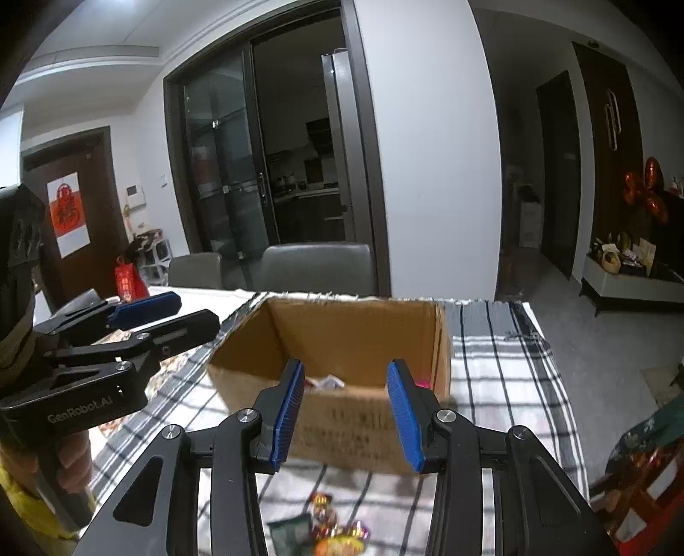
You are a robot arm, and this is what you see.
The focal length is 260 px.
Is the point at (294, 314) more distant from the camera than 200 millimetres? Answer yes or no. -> Yes
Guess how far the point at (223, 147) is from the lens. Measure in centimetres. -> 146.5 centimetres
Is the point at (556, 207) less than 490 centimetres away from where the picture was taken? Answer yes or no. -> Yes
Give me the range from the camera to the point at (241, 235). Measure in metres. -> 1.765 metres
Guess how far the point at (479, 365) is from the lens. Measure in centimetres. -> 38.2 centimetres
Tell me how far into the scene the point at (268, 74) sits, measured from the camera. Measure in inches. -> 100.2 inches
